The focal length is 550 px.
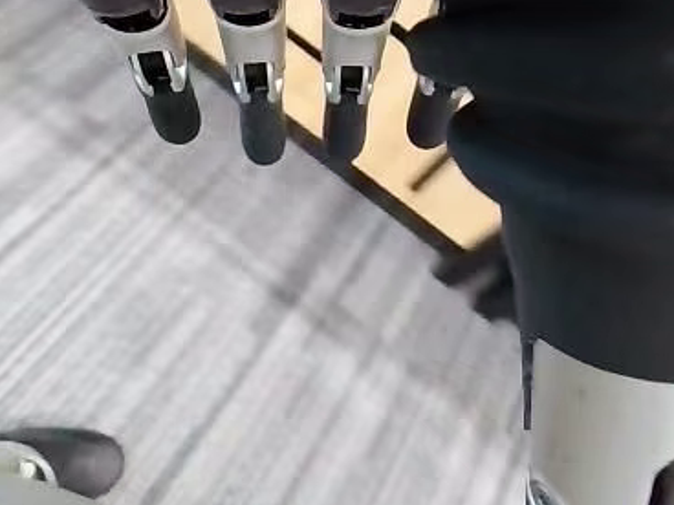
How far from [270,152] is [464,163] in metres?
0.137

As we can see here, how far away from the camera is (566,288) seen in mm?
59

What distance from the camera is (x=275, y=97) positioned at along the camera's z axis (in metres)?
0.174

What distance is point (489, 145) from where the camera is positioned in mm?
62

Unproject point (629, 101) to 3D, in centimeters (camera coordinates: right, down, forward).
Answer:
(2.4, -1.2, 4.7)

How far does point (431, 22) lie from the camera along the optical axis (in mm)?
66

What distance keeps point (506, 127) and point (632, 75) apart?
0.015m

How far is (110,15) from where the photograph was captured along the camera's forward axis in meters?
0.116

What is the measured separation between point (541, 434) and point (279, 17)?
0.116 meters

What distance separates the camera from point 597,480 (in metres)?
0.068

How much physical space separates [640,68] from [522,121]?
1.3cm

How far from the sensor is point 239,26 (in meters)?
0.140

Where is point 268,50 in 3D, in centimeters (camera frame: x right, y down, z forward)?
(-1.9, -5.4, 15.2)

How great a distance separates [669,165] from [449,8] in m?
0.028

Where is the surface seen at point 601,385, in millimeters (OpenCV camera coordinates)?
(30, 15, 63)

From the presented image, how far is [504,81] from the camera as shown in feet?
0.182

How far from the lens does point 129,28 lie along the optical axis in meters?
0.127
